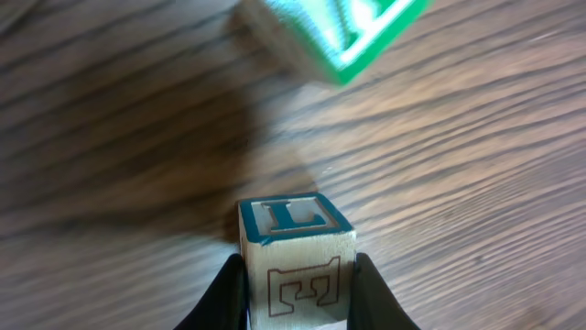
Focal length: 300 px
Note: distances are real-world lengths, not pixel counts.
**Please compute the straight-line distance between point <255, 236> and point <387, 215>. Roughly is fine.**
64 mm.

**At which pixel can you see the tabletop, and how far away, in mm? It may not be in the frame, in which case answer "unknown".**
<109, 137>, 86 mm

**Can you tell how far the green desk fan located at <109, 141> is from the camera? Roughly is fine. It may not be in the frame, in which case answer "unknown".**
unknown

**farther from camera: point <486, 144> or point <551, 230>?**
Point <551, 230>.

